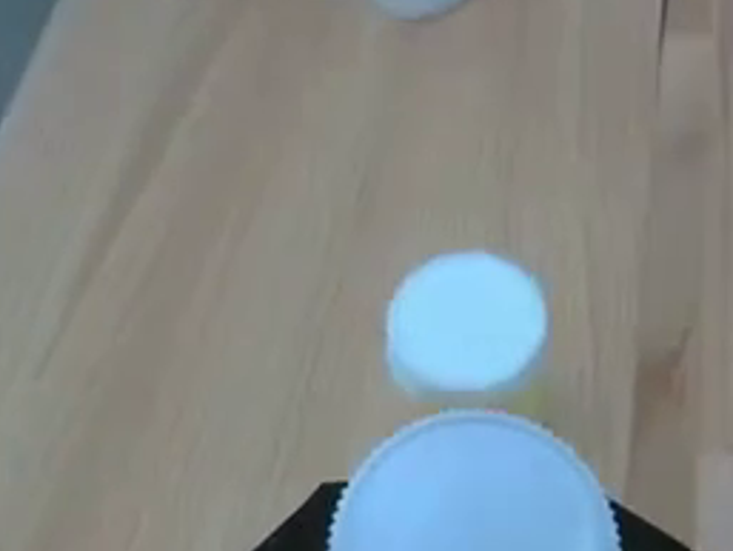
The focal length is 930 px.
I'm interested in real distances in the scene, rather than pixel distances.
distance the point at x=360, y=389 to the point at x=275, y=495 - 32 mm.
distance the point at x=574, y=403 to the point at x=400, y=543 - 132 mm.
distance the point at x=409, y=415 to the point at x=714, y=195 - 248 mm.
the point at x=275, y=495 depth (from camera) - 205 mm.
viewer distance to the point at x=360, y=389 - 216 mm.
nearest to cam (the point at x=400, y=543|the point at x=409, y=415) - The point at x=400, y=543.
